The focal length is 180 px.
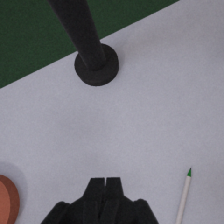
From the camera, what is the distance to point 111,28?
4.409ft

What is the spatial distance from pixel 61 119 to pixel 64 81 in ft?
0.26

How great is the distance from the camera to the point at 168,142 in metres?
0.31

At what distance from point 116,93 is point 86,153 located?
0.13 meters

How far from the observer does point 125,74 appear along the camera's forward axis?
362 mm

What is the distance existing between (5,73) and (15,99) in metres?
1.17

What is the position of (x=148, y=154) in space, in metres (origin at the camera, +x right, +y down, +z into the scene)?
(0.066, 0.077, 0.314)

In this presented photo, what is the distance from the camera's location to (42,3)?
1504mm

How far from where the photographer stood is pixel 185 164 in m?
0.30

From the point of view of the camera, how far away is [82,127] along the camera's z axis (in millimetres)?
345

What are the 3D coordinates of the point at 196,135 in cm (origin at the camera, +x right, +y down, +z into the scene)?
(15.3, 4.3, 31.0)

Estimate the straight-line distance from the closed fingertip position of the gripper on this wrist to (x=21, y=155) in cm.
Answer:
28.0

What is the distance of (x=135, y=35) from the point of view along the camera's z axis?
1.257ft

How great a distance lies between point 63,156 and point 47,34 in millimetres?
1339

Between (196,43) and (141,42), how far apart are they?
11.5 centimetres

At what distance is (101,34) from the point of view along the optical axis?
134.2 cm

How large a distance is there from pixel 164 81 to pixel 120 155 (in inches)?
6.57

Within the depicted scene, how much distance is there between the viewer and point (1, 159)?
35.2cm

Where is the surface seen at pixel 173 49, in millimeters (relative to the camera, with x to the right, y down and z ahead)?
(129, -130, 361)
